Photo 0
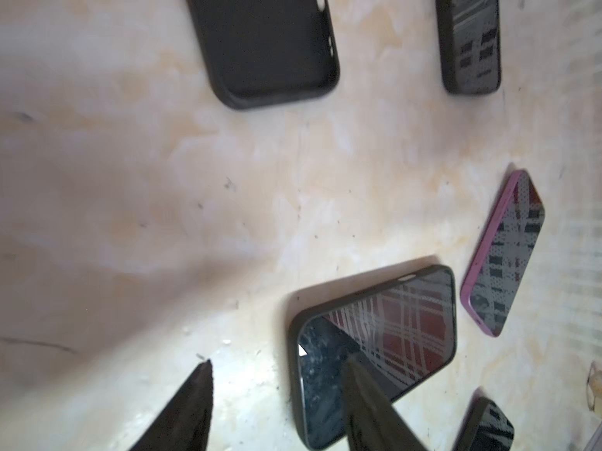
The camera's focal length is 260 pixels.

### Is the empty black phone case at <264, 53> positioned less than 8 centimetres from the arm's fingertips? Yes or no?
no

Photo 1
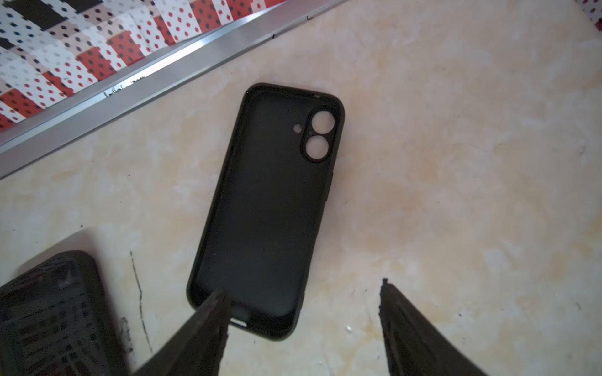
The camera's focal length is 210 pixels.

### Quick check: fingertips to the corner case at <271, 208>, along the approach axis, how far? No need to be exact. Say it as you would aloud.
six centimetres

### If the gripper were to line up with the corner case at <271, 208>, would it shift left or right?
left

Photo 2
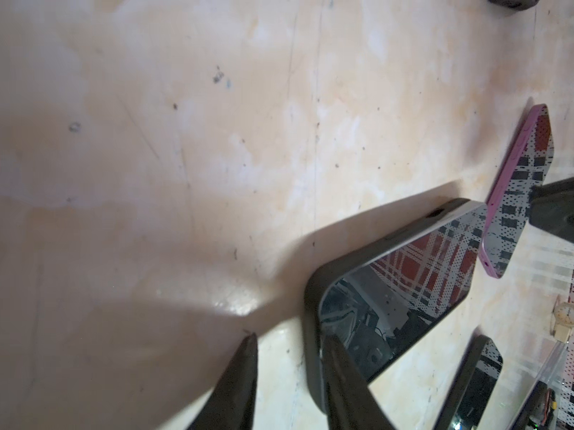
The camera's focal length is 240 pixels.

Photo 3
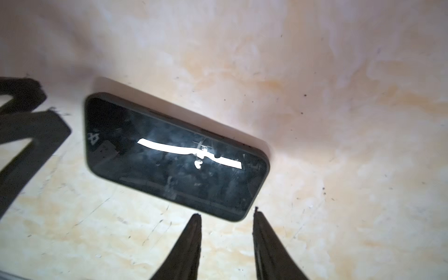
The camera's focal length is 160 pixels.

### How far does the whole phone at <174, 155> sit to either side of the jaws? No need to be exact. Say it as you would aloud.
four centimetres to the left

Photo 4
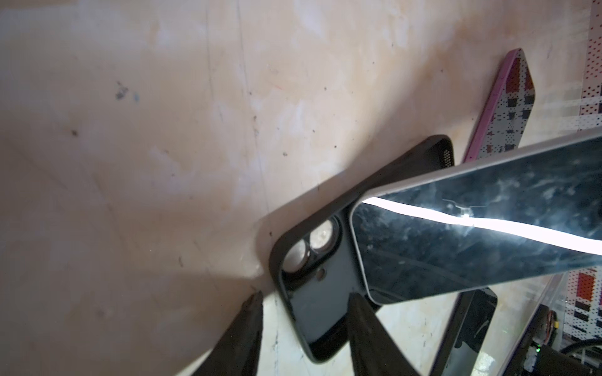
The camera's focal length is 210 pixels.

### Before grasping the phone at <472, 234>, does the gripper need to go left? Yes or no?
no

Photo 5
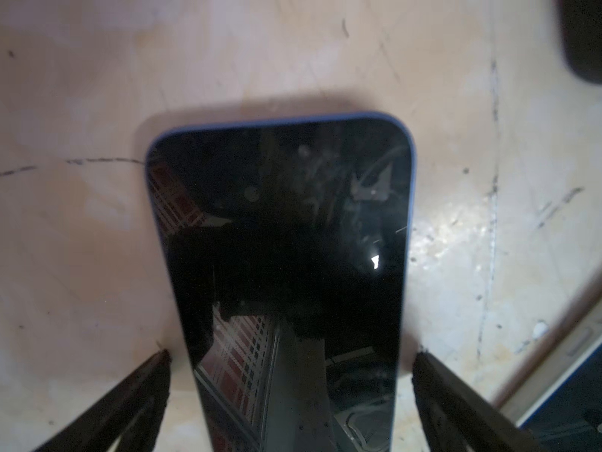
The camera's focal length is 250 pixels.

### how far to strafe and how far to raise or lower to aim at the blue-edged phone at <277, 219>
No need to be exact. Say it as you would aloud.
zero centimetres to the left, six centimetres up

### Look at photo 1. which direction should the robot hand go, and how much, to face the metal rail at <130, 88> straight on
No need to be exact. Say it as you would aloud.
fifteen centimetres to the left, seven centimetres up

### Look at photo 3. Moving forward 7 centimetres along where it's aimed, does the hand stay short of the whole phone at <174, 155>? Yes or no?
no

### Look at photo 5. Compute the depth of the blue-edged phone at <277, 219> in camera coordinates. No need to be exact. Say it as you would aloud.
seven centimetres

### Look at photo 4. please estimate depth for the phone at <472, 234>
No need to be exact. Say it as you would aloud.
eleven centimetres

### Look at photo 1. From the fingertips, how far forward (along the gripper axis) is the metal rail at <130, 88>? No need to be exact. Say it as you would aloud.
fourteen centimetres

